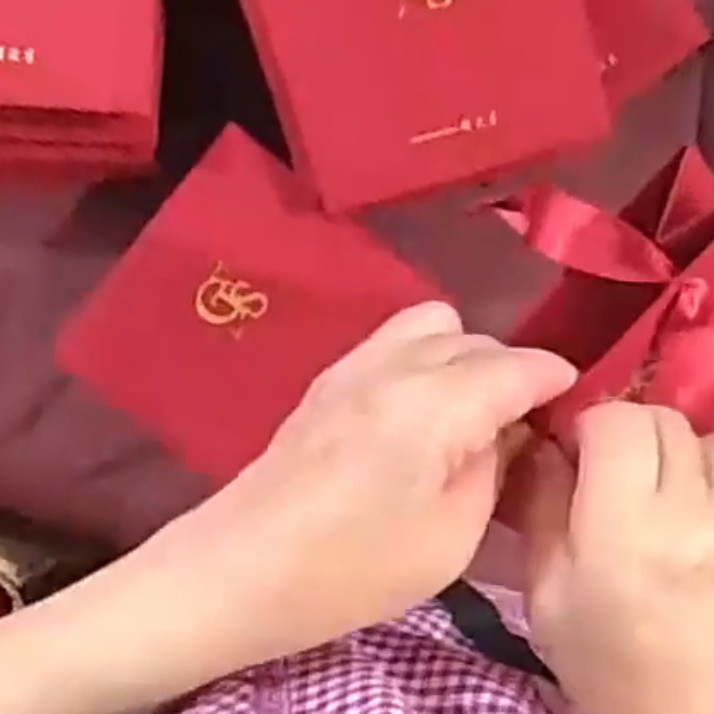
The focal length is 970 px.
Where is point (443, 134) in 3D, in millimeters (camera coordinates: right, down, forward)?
(42, -103, 474)

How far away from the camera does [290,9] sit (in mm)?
470

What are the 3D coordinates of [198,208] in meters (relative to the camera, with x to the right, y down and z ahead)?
(-0.075, -0.070, 0.502)

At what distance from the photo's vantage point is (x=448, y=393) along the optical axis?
0.863 ft

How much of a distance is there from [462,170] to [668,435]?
22.8 centimetres

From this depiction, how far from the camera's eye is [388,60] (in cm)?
47.1

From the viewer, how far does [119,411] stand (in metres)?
0.55

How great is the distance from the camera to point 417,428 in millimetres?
259

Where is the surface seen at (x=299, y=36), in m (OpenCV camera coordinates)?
(-0.023, -0.142, 0.472)

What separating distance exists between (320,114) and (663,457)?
26.6 cm

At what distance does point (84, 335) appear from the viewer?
0.52 meters

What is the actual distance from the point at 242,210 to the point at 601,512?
286 millimetres

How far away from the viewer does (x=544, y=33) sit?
1.513 feet

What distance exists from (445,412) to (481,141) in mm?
244

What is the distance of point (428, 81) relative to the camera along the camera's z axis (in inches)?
18.55

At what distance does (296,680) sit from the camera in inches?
10.81
